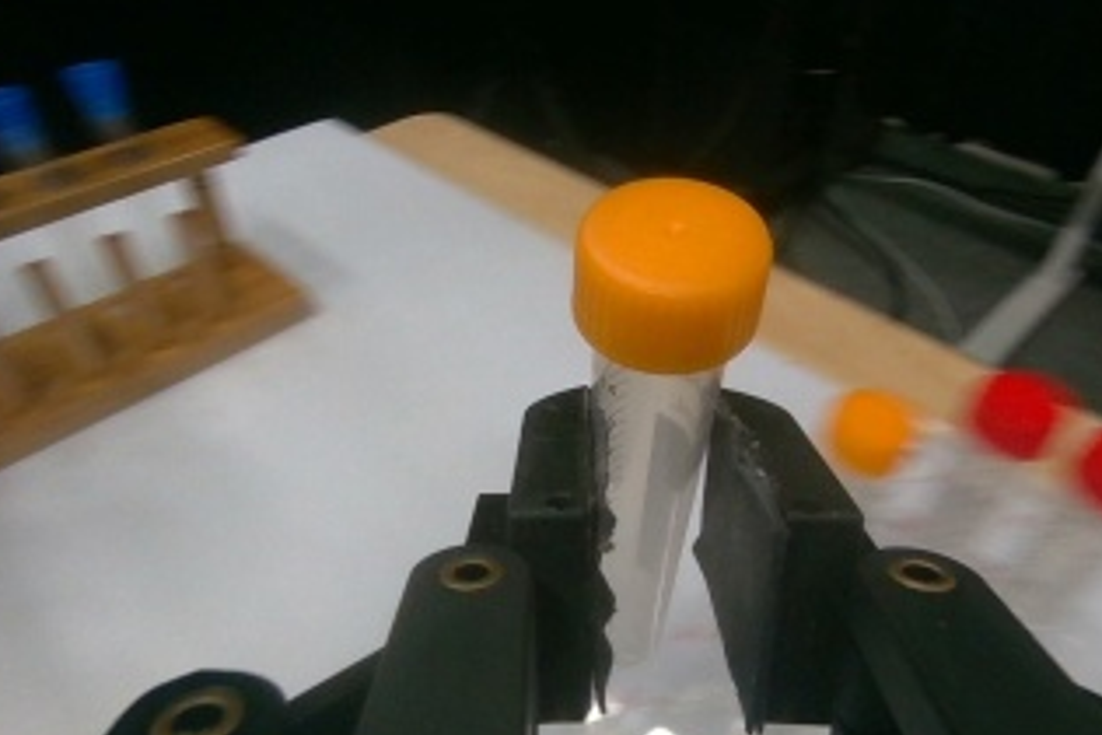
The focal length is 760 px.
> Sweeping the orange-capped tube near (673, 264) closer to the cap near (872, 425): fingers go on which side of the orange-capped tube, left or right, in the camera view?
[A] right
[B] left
[B]
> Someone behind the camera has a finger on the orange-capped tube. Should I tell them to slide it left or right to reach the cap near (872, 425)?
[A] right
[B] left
[A]
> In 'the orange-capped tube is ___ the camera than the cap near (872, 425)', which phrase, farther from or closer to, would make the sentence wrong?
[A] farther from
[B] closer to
[A]
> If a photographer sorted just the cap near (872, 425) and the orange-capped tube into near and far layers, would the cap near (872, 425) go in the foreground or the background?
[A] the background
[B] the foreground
[A]
